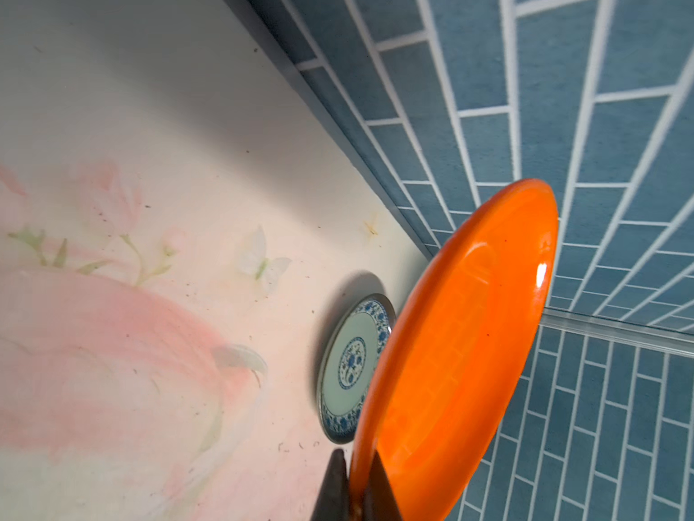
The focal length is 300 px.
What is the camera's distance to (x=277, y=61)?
0.22m

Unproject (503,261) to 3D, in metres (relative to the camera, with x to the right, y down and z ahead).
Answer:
(0.067, 0.001, 0.128)

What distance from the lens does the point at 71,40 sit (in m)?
0.13

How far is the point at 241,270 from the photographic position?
0.656ft

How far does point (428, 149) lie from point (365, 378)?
0.24m

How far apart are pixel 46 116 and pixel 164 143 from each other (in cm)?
4.2

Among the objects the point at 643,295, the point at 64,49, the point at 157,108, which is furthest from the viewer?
the point at 643,295

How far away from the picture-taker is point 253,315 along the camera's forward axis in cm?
21.1

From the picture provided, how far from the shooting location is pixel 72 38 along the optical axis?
12.7cm

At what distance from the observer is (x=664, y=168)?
215 millimetres

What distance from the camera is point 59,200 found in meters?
0.13

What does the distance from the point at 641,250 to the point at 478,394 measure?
11.97 inches

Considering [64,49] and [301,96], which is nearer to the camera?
[64,49]

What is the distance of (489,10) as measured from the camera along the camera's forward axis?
164 millimetres

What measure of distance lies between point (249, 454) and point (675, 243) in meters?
0.43

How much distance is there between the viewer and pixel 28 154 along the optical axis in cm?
11.9

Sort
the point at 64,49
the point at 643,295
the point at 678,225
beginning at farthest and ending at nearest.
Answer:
1. the point at 643,295
2. the point at 678,225
3. the point at 64,49

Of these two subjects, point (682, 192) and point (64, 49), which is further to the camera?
point (682, 192)

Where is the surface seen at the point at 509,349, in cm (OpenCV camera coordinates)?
(8.7, 4.5, 15.6)

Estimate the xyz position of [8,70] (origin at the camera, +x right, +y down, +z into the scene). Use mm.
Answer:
(-118, -62, 114)

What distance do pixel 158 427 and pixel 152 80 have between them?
0.17 metres

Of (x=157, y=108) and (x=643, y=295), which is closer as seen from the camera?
(x=157, y=108)

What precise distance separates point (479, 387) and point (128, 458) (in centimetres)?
18.9
